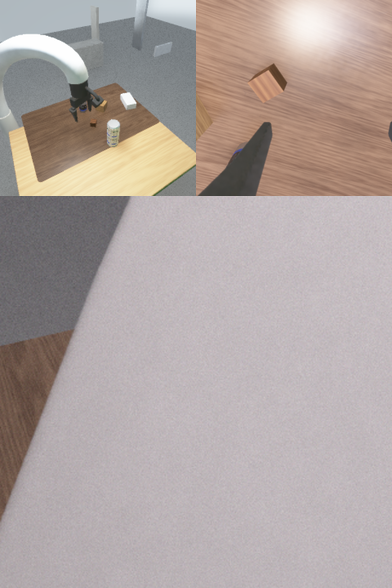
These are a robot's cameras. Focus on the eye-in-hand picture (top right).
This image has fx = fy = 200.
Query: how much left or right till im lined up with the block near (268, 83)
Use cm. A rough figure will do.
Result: 6 to the left
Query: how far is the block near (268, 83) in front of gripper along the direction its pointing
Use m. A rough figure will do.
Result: 0.09
